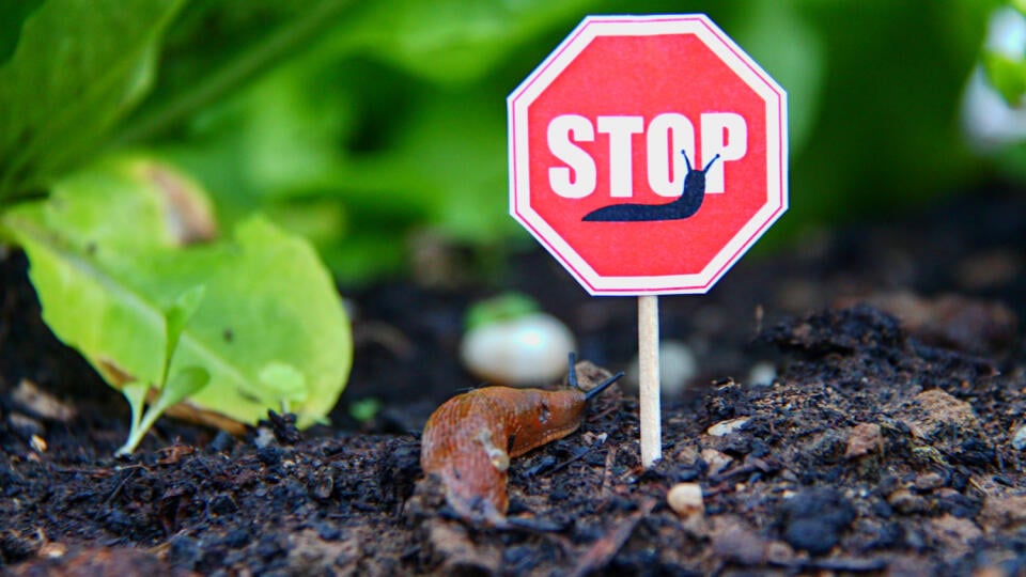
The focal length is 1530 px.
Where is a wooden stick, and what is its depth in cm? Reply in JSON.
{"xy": [649, 378], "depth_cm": 19.9}
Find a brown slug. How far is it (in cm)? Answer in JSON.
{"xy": [495, 439], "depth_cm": 19.5}
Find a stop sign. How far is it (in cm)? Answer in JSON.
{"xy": [647, 154], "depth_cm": 19.8}
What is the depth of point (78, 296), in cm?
25.4
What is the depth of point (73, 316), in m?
0.250
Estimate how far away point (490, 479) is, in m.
0.189
